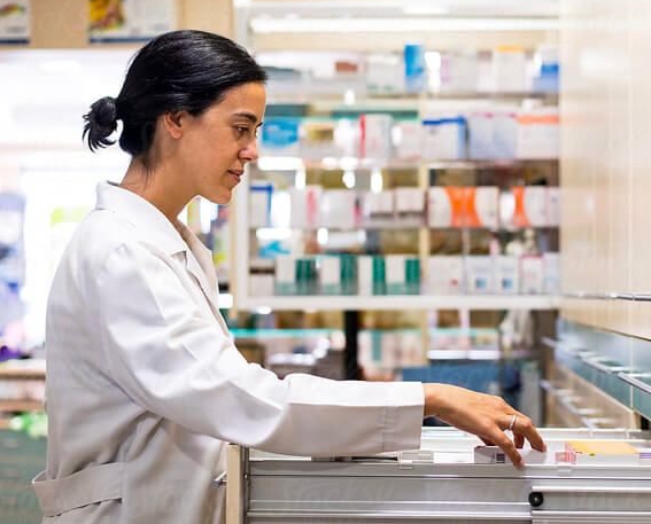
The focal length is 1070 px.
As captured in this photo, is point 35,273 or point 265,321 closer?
point 265,321

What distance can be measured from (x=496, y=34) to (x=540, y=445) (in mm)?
3103

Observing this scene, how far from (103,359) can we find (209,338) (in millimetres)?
210

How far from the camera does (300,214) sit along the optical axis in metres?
4.53

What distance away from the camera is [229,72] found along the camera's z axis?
1720 millimetres

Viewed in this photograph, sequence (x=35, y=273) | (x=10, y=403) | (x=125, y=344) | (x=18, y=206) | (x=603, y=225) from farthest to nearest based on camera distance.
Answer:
(x=35, y=273) > (x=18, y=206) > (x=10, y=403) > (x=603, y=225) > (x=125, y=344)

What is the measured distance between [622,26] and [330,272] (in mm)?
2081

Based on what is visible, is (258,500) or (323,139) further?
(323,139)

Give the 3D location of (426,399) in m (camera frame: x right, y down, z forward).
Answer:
(0.15, 0.20, 1.55)

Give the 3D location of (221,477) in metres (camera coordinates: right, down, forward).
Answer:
(-0.17, 0.35, 1.75)

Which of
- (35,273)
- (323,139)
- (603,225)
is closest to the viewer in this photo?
(603,225)

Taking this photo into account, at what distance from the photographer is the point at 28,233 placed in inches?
400

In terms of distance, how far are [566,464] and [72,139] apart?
8206mm

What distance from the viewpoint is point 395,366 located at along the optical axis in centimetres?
505

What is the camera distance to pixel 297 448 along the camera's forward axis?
60.6 inches

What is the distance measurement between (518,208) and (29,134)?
5.72m

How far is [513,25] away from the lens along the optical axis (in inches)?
174

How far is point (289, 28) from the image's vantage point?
4427 millimetres

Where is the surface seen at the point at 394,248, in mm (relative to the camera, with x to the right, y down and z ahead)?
(292, -58, 4540)

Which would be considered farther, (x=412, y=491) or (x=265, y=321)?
(x=265, y=321)

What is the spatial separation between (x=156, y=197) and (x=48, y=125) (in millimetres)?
6890

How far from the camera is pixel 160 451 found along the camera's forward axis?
167cm

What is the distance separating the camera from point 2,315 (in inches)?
280
